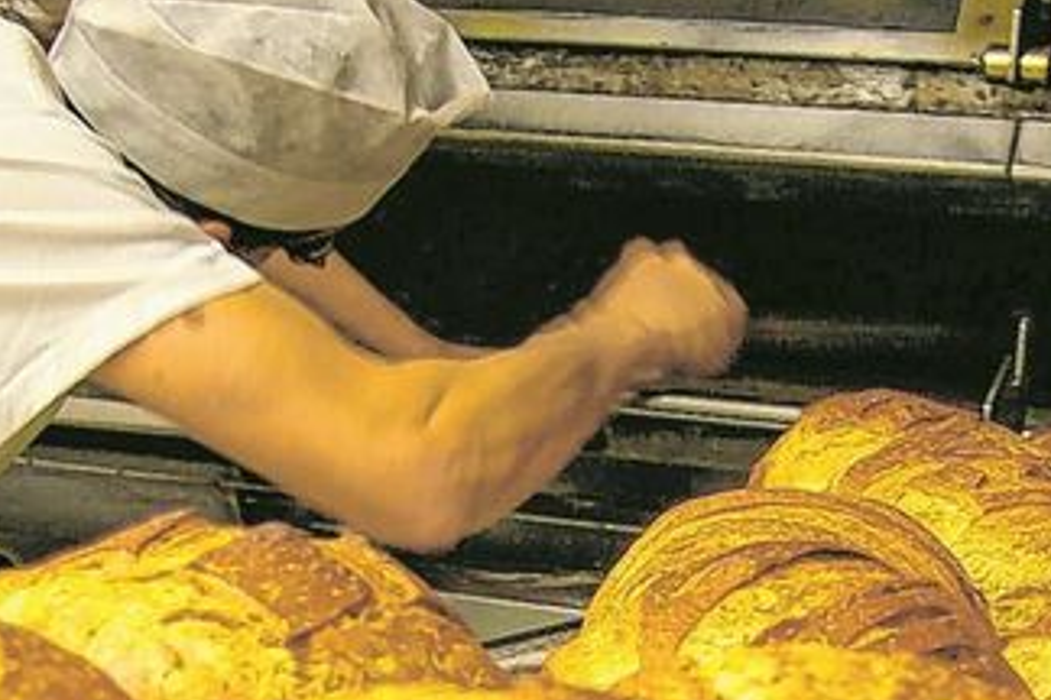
How far from the camera would you say the white baker's cap seen at 257,72 is in m?
Answer:
roughly 2.13m
